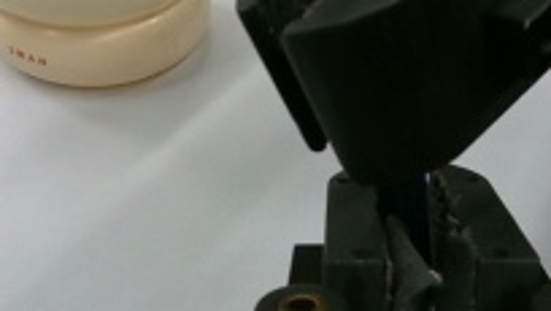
I want to know how far pixel (311, 163) is from the camera. Report lengths in millimetres.
=> 252
What is the distance between the camera and pixel (95, 125) (millimetres)?
=> 262
What's the z-distance of pixel (133, 206) from the camera (millimetres)?
=> 233
Checking: how far is pixel (6, 244) from pixel (95, 125) (millimetres)?
=> 64
From where this photo was taken, how far away is pixel (185, 198) (millimetres)?
=> 237
